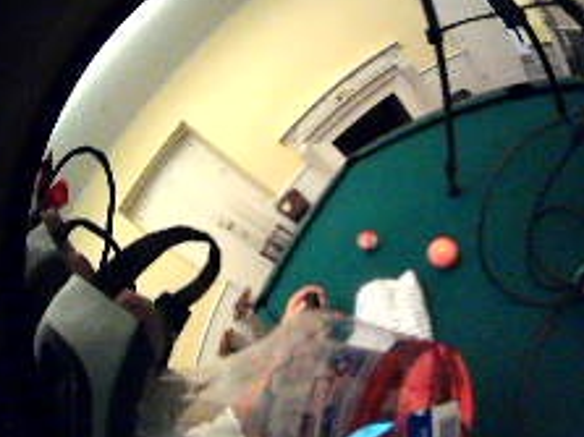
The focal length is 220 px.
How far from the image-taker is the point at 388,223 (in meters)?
0.574

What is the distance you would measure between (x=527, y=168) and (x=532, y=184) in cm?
5.9

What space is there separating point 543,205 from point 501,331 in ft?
0.820

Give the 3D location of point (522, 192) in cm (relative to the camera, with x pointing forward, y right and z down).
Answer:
(24.3, 43.0, -7.9)

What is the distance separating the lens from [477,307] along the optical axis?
213 millimetres

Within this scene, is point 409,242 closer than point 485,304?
No

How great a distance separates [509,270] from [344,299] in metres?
0.400

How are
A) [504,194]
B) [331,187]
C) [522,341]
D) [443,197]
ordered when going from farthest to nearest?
[331,187] > [443,197] > [504,194] > [522,341]

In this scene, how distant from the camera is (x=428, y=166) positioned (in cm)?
60.0

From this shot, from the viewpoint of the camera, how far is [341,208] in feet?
3.259

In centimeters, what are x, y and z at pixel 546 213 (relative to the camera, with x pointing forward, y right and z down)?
(17.5, 40.9, -3.5)

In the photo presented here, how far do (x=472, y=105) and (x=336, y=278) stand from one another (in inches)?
34.19

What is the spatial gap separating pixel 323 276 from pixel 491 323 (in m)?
0.548

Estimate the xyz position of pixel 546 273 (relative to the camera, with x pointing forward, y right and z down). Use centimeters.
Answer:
(13.5, 34.3, 6.2)

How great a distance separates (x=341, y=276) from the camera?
1.967 ft

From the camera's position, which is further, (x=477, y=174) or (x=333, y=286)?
(x=333, y=286)

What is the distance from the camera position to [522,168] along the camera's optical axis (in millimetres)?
266

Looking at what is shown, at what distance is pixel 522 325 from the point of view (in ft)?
0.433

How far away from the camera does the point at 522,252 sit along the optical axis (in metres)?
0.191

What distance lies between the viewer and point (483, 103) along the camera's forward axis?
530 millimetres

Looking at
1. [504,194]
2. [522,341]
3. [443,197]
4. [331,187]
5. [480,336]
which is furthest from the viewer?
[331,187]

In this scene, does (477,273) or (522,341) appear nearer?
(522,341)

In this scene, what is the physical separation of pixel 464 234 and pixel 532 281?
0.177 meters
